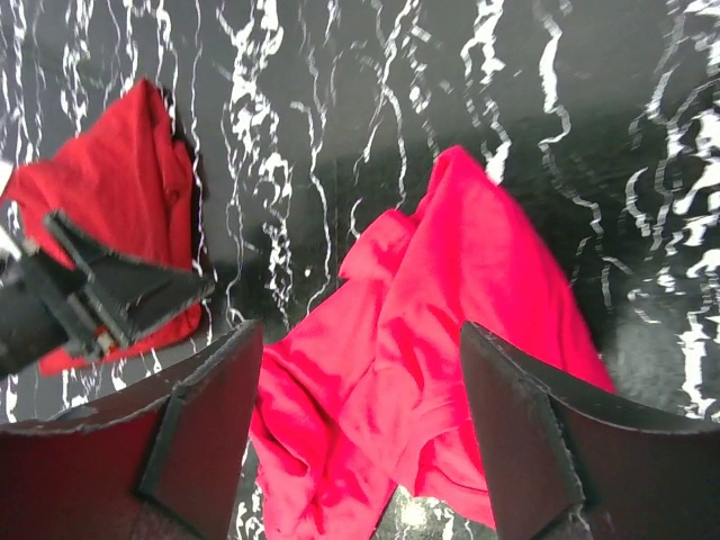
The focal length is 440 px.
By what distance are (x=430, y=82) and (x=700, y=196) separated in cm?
18.8

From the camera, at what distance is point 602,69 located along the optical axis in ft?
0.90

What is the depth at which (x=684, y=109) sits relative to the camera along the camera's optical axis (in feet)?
0.83

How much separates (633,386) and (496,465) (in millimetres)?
200

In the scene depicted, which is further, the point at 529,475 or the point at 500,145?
the point at 500,145

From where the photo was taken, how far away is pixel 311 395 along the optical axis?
339 millimetres

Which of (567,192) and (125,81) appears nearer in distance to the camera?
(567,192)

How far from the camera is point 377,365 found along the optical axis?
0.982ft

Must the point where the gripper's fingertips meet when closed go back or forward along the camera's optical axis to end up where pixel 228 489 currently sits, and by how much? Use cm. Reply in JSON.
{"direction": "back", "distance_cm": 3.5}

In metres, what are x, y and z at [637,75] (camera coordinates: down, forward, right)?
(-0.121, 0.264, 0.166)

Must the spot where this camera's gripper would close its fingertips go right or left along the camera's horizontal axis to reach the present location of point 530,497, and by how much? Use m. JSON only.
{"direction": "right", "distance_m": 0.036}

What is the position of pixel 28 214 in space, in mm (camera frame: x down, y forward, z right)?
(-69, 498, -384)

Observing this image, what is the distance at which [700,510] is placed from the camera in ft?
0.16

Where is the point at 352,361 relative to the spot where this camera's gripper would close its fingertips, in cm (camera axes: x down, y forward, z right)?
(4.5, 17.7, -0.7)

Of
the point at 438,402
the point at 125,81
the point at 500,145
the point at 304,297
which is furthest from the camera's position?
the point at 125,81

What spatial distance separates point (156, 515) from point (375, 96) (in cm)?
32.5

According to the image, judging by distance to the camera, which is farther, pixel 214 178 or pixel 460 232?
pixel 214 178

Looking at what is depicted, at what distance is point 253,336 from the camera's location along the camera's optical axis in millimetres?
138

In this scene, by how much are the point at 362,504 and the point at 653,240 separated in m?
0.27

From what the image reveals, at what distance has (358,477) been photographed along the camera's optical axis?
332 millimetres

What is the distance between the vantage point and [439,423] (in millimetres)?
266

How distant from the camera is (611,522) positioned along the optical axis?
0.212 ft

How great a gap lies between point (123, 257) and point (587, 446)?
32.1 centimetres

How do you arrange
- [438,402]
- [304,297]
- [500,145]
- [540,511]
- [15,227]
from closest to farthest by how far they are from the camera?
[540,511]
[438,402]
[500,145]
[304,297]
[15,227]

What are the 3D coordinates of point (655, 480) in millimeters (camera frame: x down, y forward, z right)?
(25, 53, 36)

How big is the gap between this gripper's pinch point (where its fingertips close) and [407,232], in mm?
148

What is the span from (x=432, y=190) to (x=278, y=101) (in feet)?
0.59
